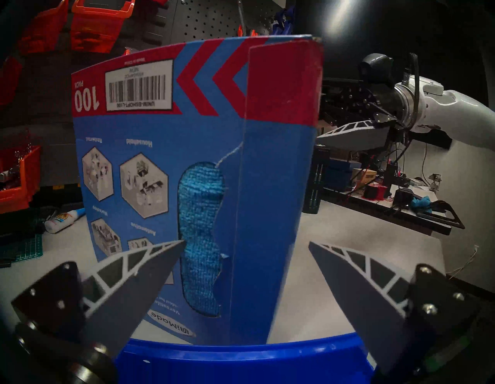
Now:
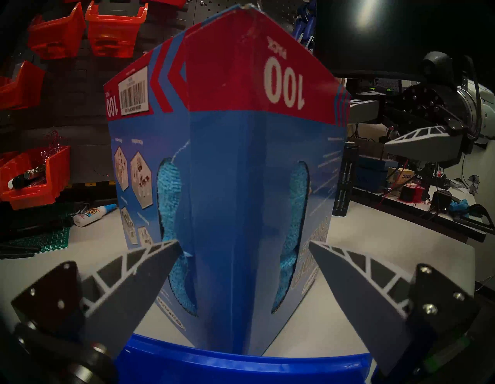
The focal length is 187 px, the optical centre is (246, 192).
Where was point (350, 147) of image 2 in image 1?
[321, 150]
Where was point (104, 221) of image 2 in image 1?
[75, 227]
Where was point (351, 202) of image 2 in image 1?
[322, 201]
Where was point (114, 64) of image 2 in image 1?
[90, 59]
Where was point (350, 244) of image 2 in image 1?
[325, 239]
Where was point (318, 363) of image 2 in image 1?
[329, 344]
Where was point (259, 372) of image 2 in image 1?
[280, 360]
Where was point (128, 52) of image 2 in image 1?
[107, 47]
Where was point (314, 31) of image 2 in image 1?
hidden
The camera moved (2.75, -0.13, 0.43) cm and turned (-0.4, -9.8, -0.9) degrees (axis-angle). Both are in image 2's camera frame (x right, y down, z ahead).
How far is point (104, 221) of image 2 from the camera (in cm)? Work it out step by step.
Same point in image 1: (75, 227)
Lens distortion: too large to triangulate
Depth ≈ 37.0 cm
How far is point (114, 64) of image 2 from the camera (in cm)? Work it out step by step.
Same point in image 1: (90, 59)
Lens distortion: too large to triangulate
Depth ≈ 35.1 cm
